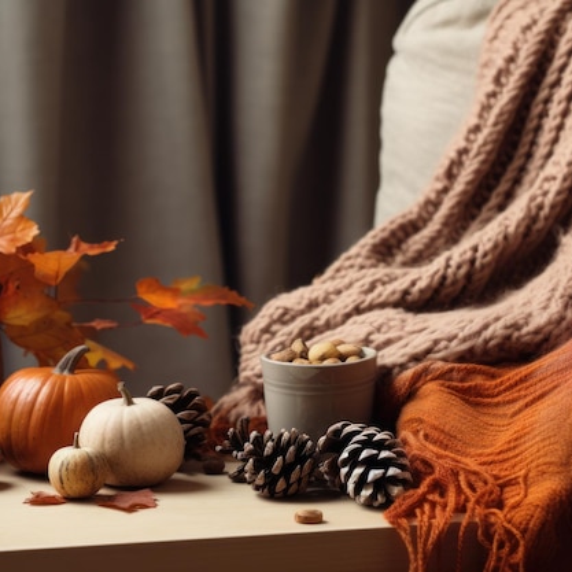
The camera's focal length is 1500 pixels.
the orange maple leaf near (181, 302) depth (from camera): 1.4 m
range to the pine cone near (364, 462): 1.2 m
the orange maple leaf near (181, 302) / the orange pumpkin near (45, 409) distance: 0.2 m
